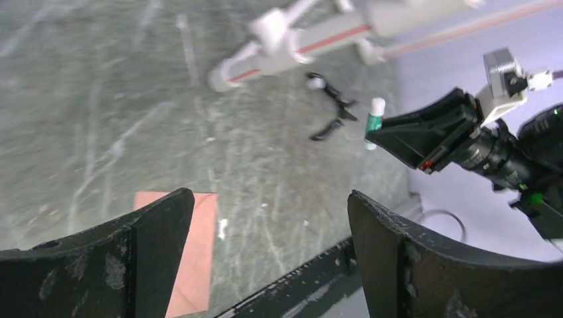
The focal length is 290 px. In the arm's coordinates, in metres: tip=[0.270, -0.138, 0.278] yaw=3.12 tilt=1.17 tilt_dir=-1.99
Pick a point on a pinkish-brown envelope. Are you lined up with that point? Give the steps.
Pinkish-brown envelope: at (192, 285)
Spot straight below the gripper: (127, 194)
Error right in the image ≈ 0.093 m
Error up in the image ≈ -0.123 m
Image right, in the arm's axes = (cos(yaw), sin(yaw)) = (cos(3.12), sin(3.12)) = (-1.000, 0.022)
Image up, in the arm's axes = (-sin(yaw), cos(yaw)) = (-0.022, -1.000)
Move = error right * image right + error up * image up = 0.093 * (-1.000, 0.022) + (-0.123) * (-0.022, -1.000) = (-0.090, 0.125) m
Goal = tip + move = (0.270, -0.138) + (-0.090, 0.125) = (0.180, -0.013) m
Distance to move = sqrt((-0.090)^2 + 0.125^2) = 0.154 m
Lined up (within 0.02 m)? 0.154 >= 0.02, so no
